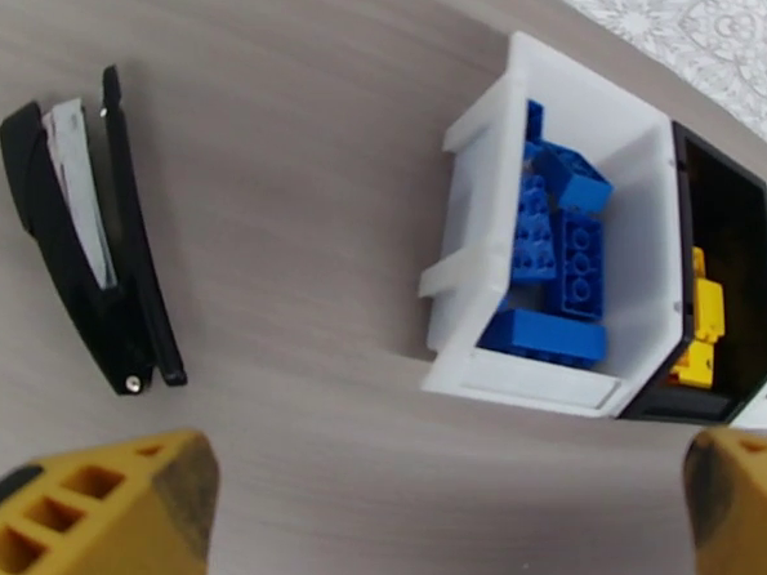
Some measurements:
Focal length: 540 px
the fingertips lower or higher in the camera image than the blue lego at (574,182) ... Lower
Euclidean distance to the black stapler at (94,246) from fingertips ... 186 mm
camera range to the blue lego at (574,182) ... 303 mm
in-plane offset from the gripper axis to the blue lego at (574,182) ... Right 76 mm, down 41 mm
